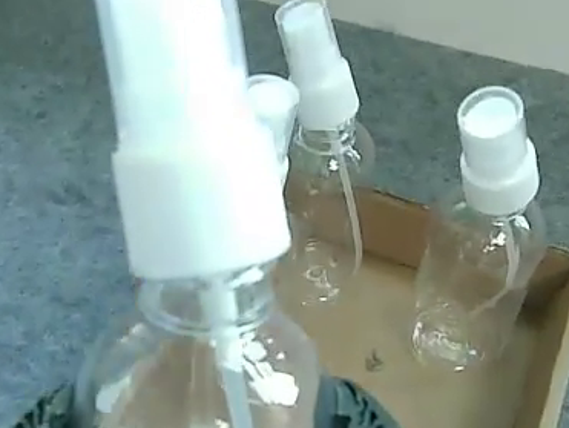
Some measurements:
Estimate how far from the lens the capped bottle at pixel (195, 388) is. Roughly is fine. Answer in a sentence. In camera coordinates, the capped bottle at pixel (195, 388) has a depth of 10 centimetres.
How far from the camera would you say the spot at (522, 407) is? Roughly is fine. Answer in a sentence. The z-distance from the camera to the spot at (522, 407) is 29 centimetres.
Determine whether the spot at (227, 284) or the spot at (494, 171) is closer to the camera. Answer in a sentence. In this photo, of the spot at (227, 284) and the spot at (494, 171), the one closer to the camera is the spot at (227, 284).
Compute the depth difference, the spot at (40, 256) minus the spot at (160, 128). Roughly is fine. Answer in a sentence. In this image, the spot at (40, 256) is behind the spot at (160, 128) by roughly 27 centimetres.
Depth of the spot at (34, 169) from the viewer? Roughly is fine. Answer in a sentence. The range from the camera to the spot at (34, 169) is 39 centimetres.
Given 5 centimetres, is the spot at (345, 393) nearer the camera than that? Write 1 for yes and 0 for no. 0
